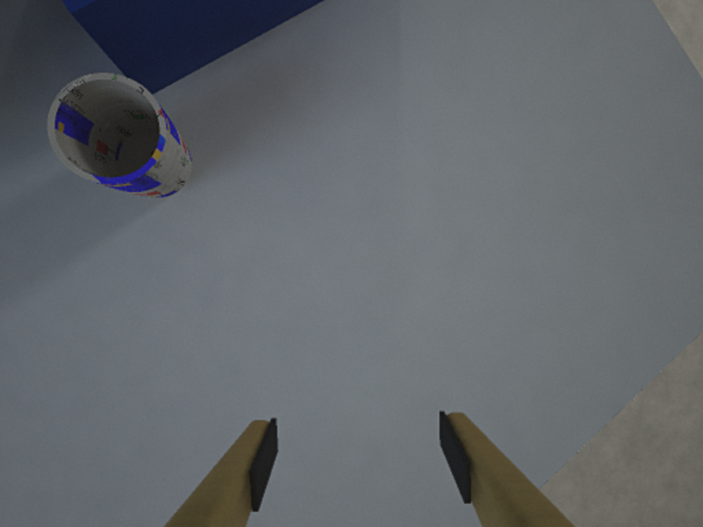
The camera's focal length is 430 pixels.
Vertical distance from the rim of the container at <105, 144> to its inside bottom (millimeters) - 57 mm
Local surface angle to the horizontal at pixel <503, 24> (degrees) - 0°
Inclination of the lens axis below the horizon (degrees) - 81°
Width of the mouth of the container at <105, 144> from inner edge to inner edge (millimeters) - 38 mm
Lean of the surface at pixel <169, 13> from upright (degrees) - 0°
